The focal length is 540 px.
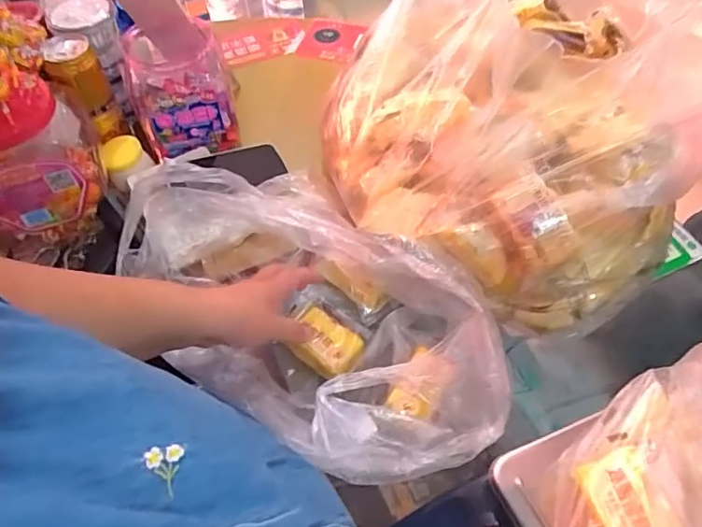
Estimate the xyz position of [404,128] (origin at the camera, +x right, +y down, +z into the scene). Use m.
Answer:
(0.055, -0.139, 0.555)

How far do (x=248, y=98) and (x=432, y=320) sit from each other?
0.658m

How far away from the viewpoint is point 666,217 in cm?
58.3

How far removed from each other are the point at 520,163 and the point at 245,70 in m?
0.622

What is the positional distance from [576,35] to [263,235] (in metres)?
0.490

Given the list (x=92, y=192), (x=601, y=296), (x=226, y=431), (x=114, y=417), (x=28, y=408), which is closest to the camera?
(x=28, y=408)

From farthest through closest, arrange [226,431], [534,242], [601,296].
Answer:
[601,296]
[534,242]
[226,431]

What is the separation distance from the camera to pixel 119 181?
0.746 metres

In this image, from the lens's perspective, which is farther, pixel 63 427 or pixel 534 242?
pixel 534 242

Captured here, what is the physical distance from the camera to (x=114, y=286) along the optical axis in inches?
18.07

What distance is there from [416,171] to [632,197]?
0.212 m

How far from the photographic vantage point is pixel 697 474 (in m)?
0.309

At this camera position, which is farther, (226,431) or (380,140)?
(380,140)

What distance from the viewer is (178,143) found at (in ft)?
2.511

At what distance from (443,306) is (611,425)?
23.3cm

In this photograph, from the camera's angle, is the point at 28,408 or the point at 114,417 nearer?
the point at 28,408

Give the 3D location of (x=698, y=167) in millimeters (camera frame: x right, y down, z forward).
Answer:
(360, -99, 557)

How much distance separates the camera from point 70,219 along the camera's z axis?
2.252 ft

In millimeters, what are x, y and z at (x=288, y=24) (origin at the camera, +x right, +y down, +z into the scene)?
(-114, -439, 990)

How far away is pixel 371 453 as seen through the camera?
45.7 cm

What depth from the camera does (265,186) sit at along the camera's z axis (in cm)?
68.1

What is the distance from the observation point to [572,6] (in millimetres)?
761

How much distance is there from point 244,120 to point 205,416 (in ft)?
3.031
